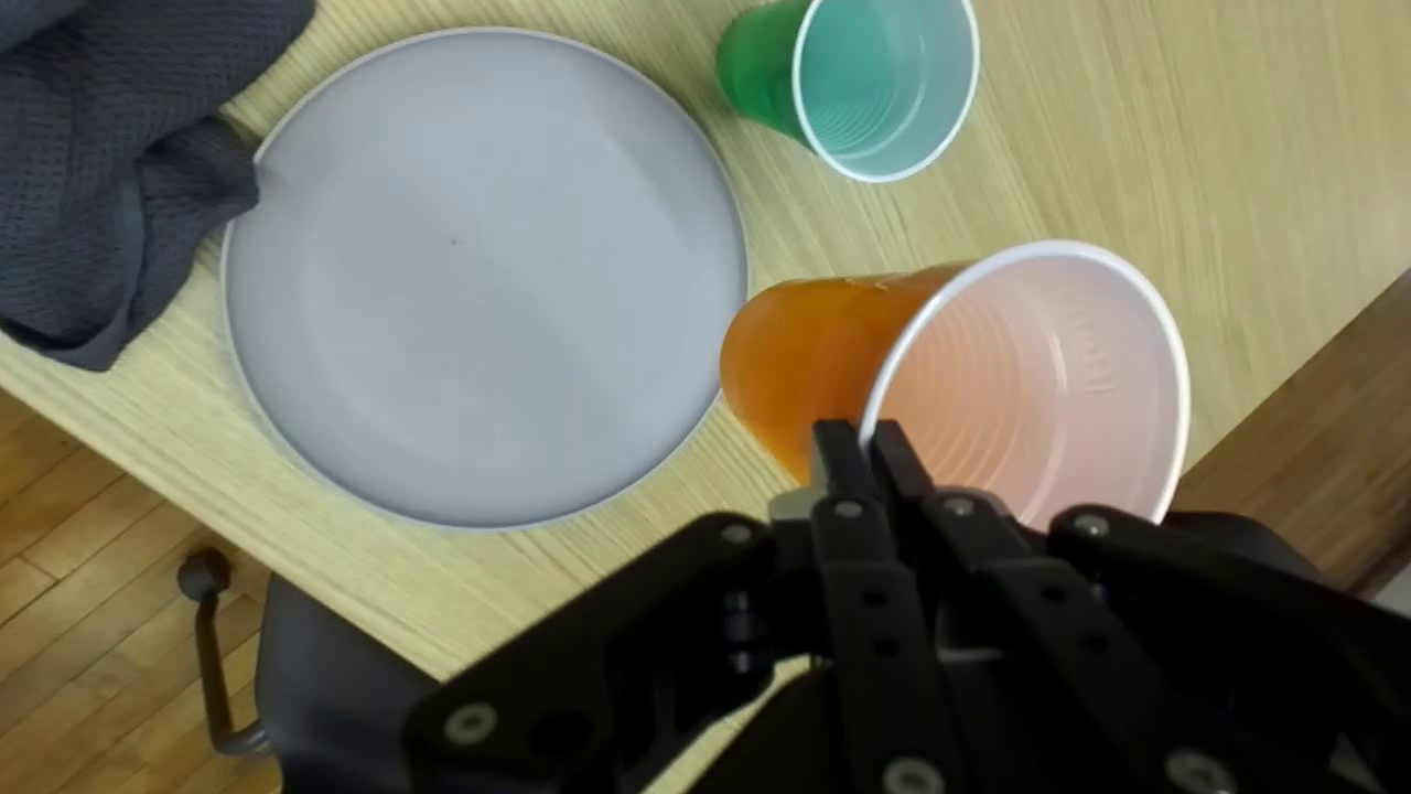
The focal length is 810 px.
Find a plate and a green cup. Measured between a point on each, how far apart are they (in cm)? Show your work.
Plate: at (482, 257), depth ≈ 41.3 cm
Green cup: at (850, 73), depth ≈ 41.2 cm
Offset across the image ≈ 21.0 cm
Depth offset = 41.3 - 41.2 = 0.1 cm
Distance = √(offset across the image² + depth offset²) = √(21.0² + 0.1²) = 21.0 cm
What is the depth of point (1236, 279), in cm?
64.4
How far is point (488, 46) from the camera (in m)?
0.37
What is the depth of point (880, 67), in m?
0.40
